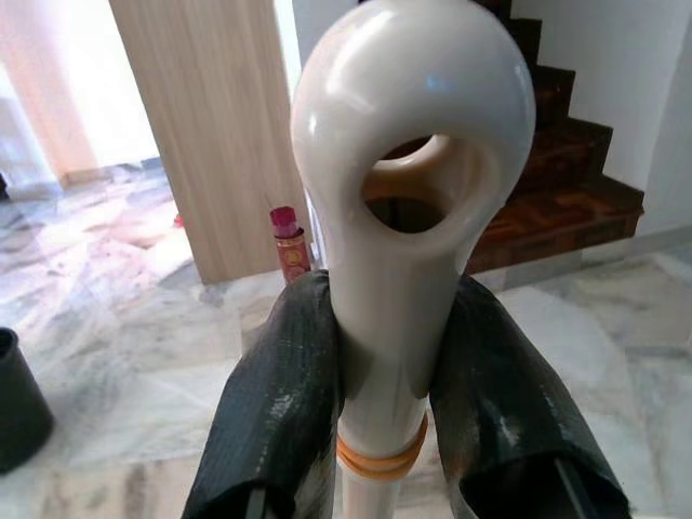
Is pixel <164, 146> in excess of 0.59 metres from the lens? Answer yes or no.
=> Yes.
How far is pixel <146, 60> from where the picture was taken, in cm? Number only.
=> 116.0
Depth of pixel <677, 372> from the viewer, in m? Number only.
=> 0.982
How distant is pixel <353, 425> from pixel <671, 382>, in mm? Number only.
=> 1147
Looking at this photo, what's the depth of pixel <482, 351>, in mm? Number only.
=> 67
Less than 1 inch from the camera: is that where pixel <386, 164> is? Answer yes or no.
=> No.
